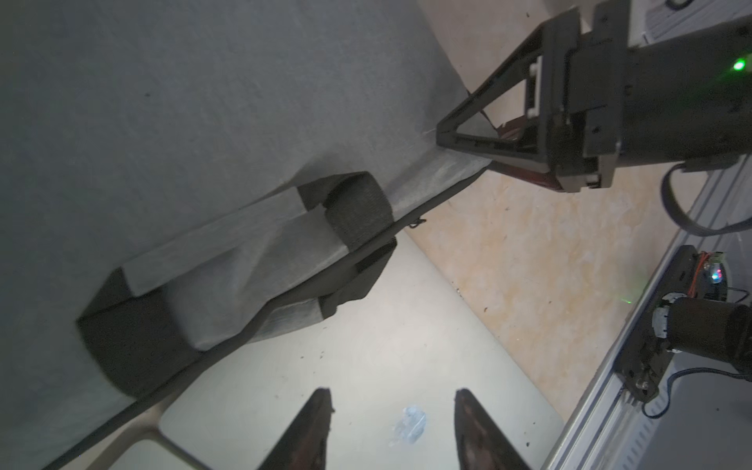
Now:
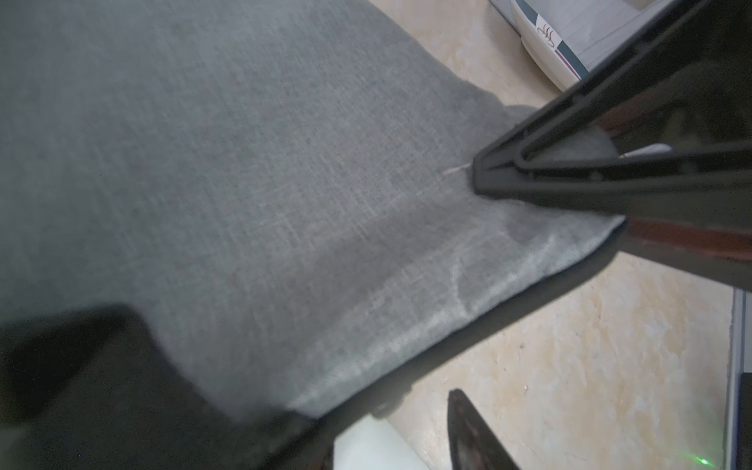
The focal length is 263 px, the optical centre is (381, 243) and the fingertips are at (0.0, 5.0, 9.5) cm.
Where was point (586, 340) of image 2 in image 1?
[558, 210]
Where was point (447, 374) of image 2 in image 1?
[451, 221]
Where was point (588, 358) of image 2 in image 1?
[556, 222]
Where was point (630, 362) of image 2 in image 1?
[589, 228]
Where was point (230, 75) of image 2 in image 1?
out of view
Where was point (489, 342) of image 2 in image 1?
[484, 203]
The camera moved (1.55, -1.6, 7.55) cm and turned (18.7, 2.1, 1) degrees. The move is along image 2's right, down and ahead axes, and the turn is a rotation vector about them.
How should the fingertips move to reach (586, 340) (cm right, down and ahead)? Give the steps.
Match in image 1: (558, 210)
Lens distortion: small, but non-square pixels can throw off triangulation
Estimated depth: about 21.0 cm
Right of the camera: about 16.4 cm
Down from the camera: about 7.2 cm
Offset = (right, down, depth) - fingertips = (16.4, 7.2, 21.0) - (0.0, 5.0, 9.5) = (16.4, 2.2, 11.5) cm
If I closed now, would that point be between the fingertips? no
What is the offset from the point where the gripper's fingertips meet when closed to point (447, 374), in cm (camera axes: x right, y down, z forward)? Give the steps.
Match in image 1: (451, 221)
Lens distortion: small, but non-square pixels can throw off triangulation
Estimated depth: about 16.0 cm
Right of the camera: about 4.0 cm
Down from the camera: about 7.4 cm
Offset = (right, down, depth) - fingertips = (4.0, 7.4, 16.0) - (0.0, 5.0, 9.5) = (4.0, 2.4, 6.5) cm
If I closed now, would that point be between the fingertips? no
